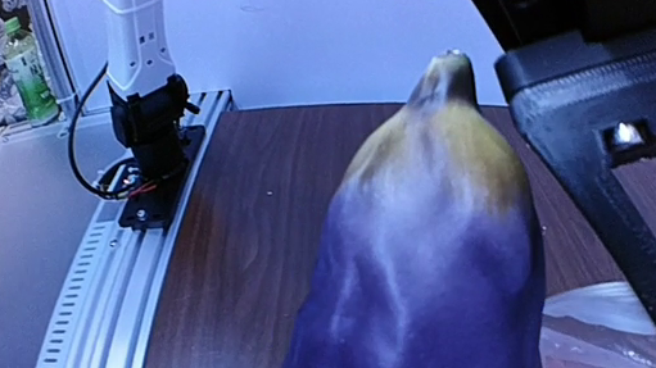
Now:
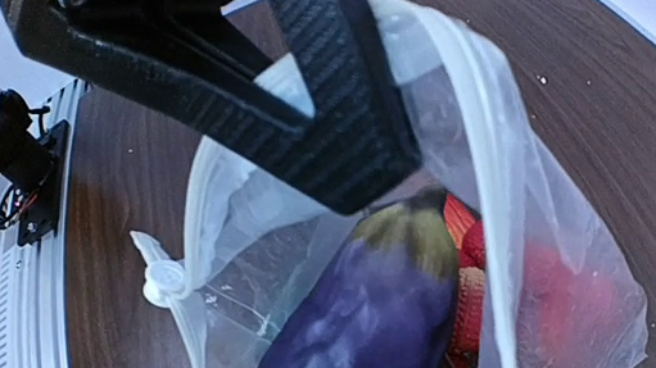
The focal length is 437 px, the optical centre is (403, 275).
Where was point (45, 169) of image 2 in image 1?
[174, 166]
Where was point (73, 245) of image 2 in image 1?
[183, 255]
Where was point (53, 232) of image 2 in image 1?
[162, 231]
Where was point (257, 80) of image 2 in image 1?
moved
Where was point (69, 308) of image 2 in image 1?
[162, 315]
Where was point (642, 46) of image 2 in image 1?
out of view
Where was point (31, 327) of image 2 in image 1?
[108, 312]
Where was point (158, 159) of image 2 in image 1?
[299, 216]
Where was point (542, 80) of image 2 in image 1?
hidden
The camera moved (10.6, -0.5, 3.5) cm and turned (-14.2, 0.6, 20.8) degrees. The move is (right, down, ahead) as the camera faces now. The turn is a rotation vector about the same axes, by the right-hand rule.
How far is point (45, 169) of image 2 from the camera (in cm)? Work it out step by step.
In image 1: (174, 166)
Lens distortion: too large to triangulate
Depth by eye ≈ 39.9 cm
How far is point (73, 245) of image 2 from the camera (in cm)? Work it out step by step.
In image 1: (183, 255)
Lens distortion: too large to triangulate
Depth by eye ≈ 37.1 cm
